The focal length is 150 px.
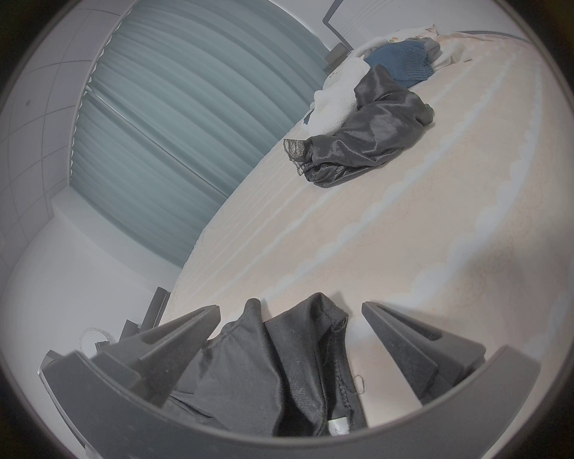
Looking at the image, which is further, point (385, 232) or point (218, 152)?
point (218, 152)

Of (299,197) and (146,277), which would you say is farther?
(146,277)

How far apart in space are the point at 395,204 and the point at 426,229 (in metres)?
0.04

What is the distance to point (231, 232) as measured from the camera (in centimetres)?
46.8

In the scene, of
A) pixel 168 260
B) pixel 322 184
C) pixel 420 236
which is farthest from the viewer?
pixel 168 260

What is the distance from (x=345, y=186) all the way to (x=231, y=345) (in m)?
0.24

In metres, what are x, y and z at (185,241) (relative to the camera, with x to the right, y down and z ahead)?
(-1.375, 0.161, 1.870)

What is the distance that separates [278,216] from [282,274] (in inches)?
4.91

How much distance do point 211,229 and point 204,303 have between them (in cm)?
70.2

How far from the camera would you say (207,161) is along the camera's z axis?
51.40 inches

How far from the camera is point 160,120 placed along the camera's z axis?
989 mm

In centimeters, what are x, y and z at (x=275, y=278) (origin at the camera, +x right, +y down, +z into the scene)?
(-1.3, 5.8, 18.3)

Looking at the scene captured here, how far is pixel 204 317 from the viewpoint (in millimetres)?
72

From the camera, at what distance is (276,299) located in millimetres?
159

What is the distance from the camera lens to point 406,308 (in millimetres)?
72

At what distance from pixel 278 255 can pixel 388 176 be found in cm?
16.2

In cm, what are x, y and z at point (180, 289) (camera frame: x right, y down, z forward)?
(-56.6, 31.5, 69.3)

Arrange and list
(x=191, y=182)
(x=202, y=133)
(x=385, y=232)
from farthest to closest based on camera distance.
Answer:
(x=191, y=182), (x=202, y=133), (x=385, y=232)

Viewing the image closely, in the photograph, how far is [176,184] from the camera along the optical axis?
4.566 ft

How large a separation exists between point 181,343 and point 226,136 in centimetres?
152.6

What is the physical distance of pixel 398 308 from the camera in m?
0.08

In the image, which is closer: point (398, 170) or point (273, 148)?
point (398, 170)

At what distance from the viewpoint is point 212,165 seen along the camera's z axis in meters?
1.33
